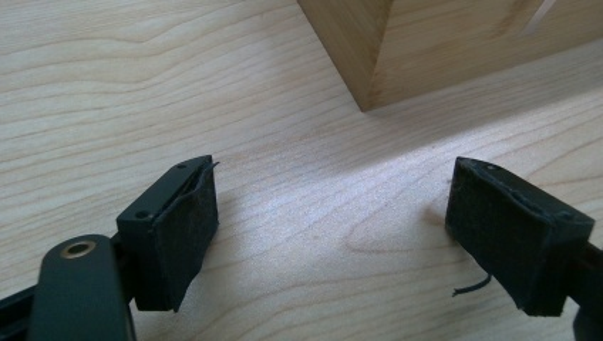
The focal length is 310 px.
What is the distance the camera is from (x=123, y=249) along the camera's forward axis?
6.1cm

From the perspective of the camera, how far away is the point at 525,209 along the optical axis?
0.206 ft

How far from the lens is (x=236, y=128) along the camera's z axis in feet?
0.390

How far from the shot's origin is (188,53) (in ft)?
0.449

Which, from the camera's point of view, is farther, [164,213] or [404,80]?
[404,80]

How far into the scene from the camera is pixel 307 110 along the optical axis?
0.123m

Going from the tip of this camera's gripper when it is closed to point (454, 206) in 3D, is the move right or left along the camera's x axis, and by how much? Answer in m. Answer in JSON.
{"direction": "right", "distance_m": 0.033}

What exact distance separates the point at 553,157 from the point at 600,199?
1.9 centimetres

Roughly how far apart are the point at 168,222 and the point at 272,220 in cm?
4.3

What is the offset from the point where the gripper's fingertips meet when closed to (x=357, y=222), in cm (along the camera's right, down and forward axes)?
(0.9, 1.5, -0.9)

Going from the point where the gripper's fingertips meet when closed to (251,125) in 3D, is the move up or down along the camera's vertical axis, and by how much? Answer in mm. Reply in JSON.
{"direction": "up", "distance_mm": 19}

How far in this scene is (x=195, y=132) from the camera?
118 mm

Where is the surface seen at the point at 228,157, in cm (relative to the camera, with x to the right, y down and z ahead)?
(-2.7, -0.5, 11.3)

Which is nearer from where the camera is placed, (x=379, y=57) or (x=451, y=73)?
(x=379, y=57)

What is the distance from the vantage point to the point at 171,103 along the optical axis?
0.408 feet

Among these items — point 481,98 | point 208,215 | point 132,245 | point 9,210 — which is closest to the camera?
point 132,245

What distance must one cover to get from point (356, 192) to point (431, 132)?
39 mm

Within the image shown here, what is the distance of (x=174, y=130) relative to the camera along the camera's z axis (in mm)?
118

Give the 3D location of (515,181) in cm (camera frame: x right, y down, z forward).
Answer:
(5.1, 0.2, 7.3)

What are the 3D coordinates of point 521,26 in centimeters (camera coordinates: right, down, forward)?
(7.7, -5.1, 10.7)

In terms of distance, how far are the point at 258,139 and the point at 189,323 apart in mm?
64

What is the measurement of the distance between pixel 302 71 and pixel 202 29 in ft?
0.176

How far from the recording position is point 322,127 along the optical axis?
11.9 centimetres

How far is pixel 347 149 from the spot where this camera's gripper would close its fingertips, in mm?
12

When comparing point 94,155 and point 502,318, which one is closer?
point 502,318

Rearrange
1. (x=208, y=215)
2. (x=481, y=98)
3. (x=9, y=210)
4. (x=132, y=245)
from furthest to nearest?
(x=481, y=98), (x=9, y=210), (x=208, y=215), (x=132, y=245)

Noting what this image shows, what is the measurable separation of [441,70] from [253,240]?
0.300 ft
